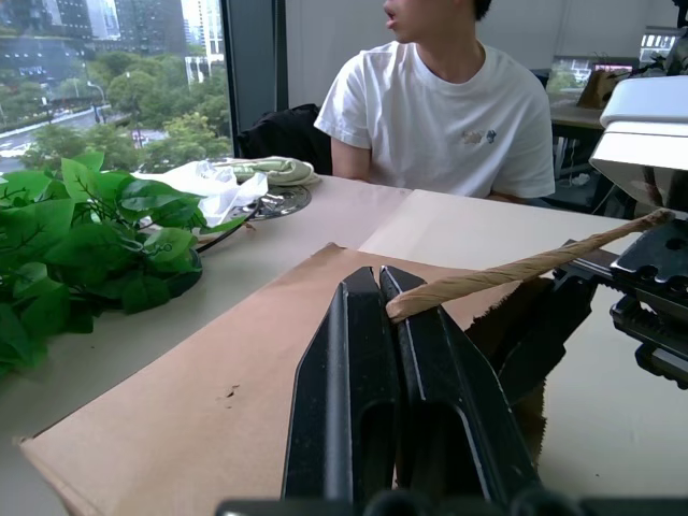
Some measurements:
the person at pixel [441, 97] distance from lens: 33.6 inches
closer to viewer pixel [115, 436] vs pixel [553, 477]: pixel [115, 436]
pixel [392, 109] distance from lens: 34.3 inches
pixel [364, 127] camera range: 35.6 inches
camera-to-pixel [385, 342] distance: 2.6 inches
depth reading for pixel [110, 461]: 5.1 inches
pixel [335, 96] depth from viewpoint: 35.5 inches
